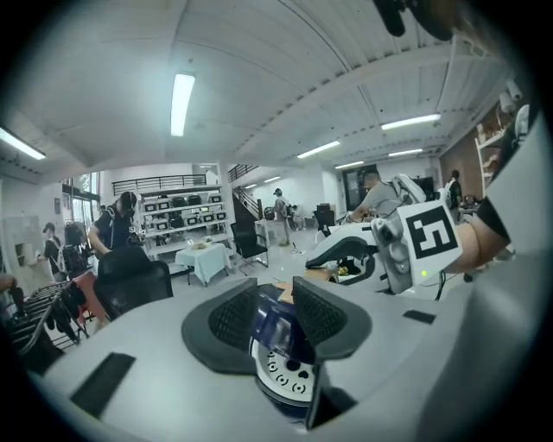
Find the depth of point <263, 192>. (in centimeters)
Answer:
about 626.0 cm
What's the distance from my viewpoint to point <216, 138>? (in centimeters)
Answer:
about 252.9 cm
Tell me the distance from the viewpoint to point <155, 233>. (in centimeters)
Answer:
about 200.4 cm
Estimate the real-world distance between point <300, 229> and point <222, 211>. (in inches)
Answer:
about 128.1 in
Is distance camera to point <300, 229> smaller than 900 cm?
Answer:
yes
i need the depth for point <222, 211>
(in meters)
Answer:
about 3.007 m
